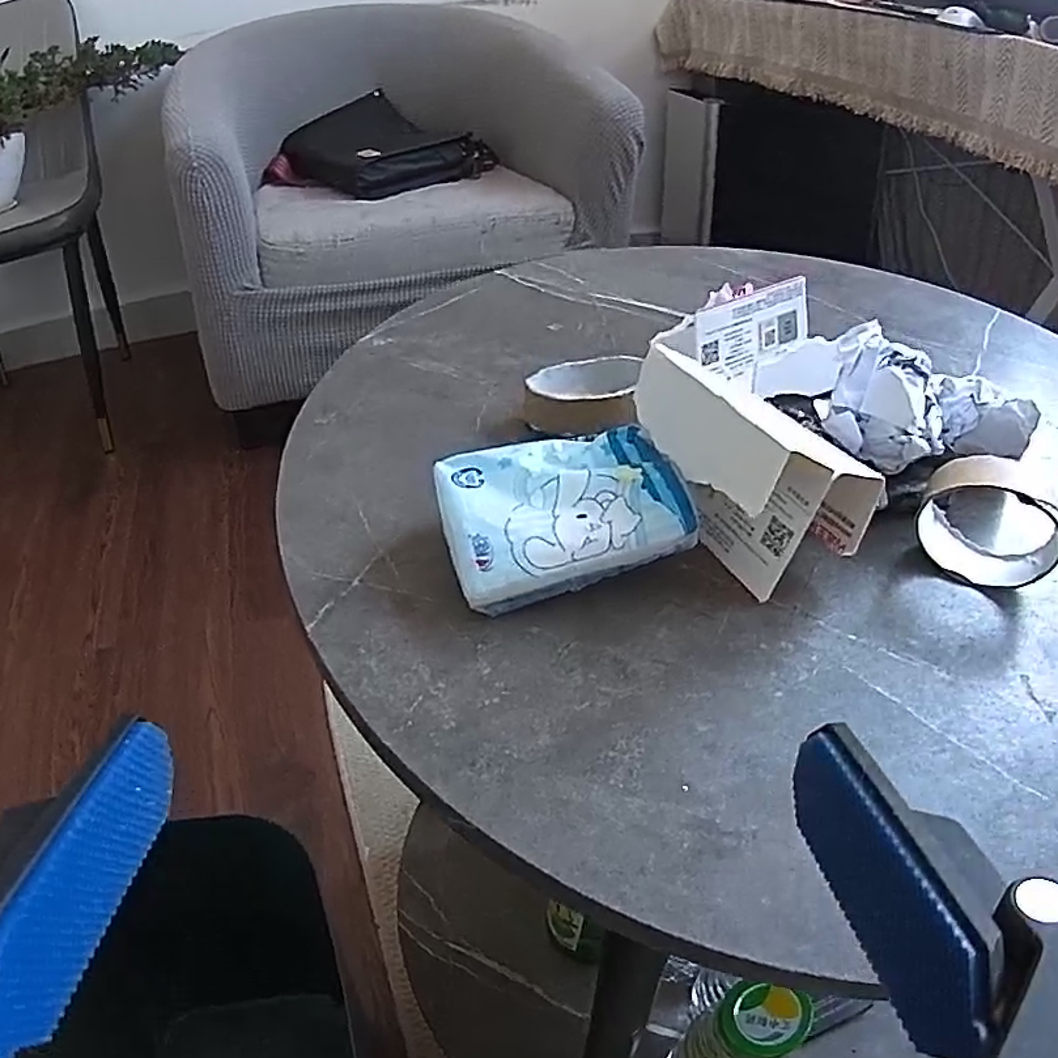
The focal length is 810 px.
Prompt: So which is further, the torn white box or the tape roll?
Response: tape roll

Prompt: Based on this photo, what's the distance between the tape roll @ [990, 535] and the torn white box @ [757, 457], in inches? Number only.
Response: 4.9

Prompt: Estimate the tissue pack's real width, not how big it looks in the image. [inches] Number only.
Response: 3.0

Prompt: how far between the tissue pack @ [565, 525] and the dark bin @ [219, 1006]
[inches] Number only.
Response: 23.5

Prompt: Estimate the camera's range to the dark bin. [inches] Number only.
Response: 22.5

